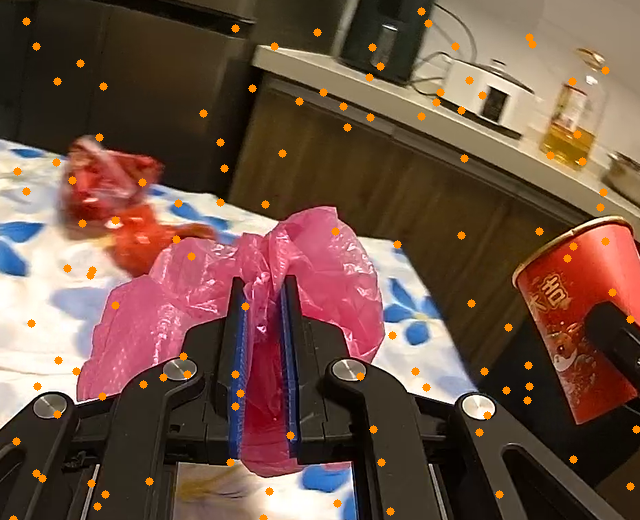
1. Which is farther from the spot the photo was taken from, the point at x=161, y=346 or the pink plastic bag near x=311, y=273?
The pink plastic bag near x=311, y=273
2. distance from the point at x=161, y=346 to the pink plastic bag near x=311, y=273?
5.2 cm
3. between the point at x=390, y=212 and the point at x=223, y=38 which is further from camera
The point at x=390, y=212
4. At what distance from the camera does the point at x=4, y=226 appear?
27.9 cm
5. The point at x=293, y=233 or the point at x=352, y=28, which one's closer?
The point at x=293, y=233
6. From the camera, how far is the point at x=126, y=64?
80.5 cm
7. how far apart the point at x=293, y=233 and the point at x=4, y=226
28.4 cm
